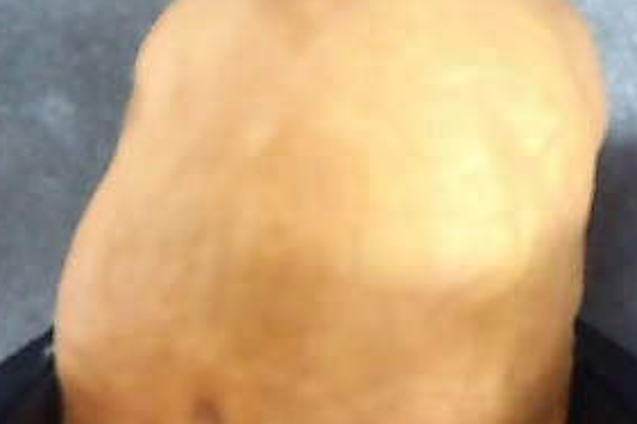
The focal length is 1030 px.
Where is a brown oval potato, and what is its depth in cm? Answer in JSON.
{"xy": [329, 300], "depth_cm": 9.2}
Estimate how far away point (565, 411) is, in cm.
11.2
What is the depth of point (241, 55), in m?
0.100
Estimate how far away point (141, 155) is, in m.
0.106
